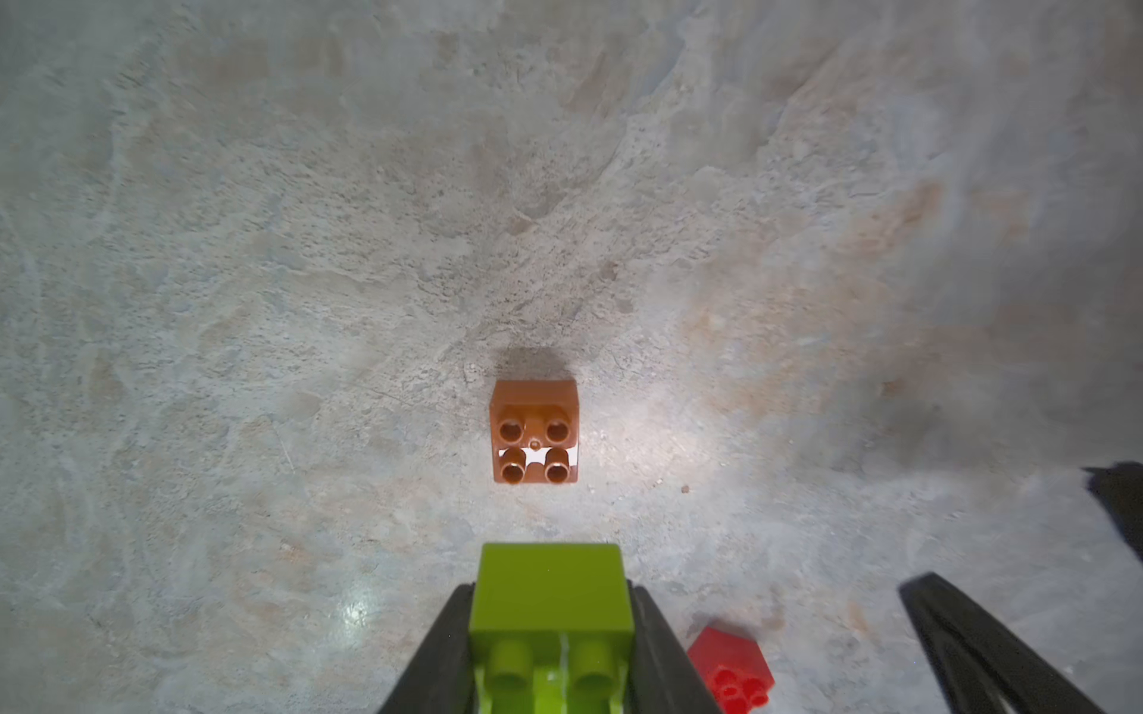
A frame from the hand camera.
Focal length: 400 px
The real width of the brown square plastic brick seen at (533,410) is roughly one inch.
Ranking the lime-green square plastic brick seen at (553,623) and the brown square plastic brick seen at (533,410) by depth, the farther comes out as the brown square plastic brick.
